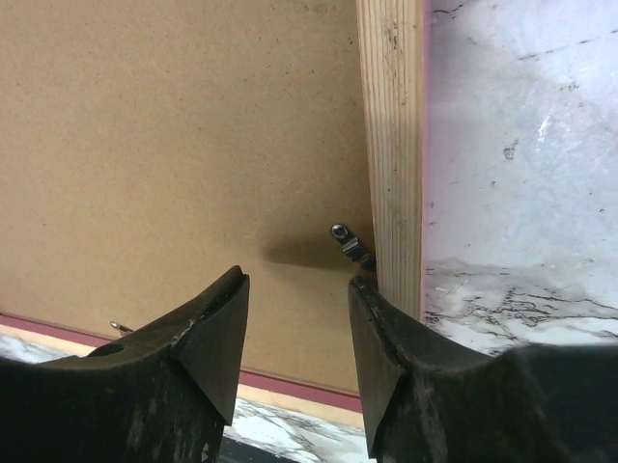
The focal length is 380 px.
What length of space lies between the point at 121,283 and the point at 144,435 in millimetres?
170

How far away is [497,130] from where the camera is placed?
111 millimetres

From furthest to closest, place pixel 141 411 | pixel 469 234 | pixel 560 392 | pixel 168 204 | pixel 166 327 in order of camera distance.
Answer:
pixel 168 204 → pixel 469 234 → pixel 166 327 → pixel 141 411 → pixel 560 392

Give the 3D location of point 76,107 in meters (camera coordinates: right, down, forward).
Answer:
(-0.096, -0.052, 0.152)

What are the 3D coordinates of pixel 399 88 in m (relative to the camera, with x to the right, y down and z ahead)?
(0.021, -0.036, 0.092)

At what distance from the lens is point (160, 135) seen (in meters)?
0.146

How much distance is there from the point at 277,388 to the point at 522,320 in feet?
0.441

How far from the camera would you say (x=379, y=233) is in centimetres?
12.3

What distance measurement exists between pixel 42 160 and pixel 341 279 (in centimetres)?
15.1

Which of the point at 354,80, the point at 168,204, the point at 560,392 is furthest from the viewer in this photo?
the point at 168,204

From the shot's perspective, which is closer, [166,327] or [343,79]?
[166,327]

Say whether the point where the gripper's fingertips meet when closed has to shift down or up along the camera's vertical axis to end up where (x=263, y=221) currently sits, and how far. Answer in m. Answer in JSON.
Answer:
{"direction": "up", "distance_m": 0.025}

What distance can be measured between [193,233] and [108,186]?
45 mm

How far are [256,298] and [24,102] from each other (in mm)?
132

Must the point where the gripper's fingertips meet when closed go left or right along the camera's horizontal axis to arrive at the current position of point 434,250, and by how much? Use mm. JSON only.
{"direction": "right", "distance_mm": 52}

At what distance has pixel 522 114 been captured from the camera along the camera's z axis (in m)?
0.107

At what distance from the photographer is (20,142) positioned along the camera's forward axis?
0.576 feet

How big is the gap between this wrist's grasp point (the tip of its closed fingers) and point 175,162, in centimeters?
6.9

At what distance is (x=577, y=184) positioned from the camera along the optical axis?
112 mm

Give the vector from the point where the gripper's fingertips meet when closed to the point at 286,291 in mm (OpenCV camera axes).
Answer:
(-6, 7, 23)

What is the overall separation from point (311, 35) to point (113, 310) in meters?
0.203

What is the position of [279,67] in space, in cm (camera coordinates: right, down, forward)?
(-1.0, -5.2, 11.7)

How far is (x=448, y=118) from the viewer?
4.49 inches

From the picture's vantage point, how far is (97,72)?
13.9cm

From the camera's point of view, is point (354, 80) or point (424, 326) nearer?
point (424, 326)

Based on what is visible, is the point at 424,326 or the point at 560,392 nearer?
the point at 560,392

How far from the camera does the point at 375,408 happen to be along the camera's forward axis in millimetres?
85
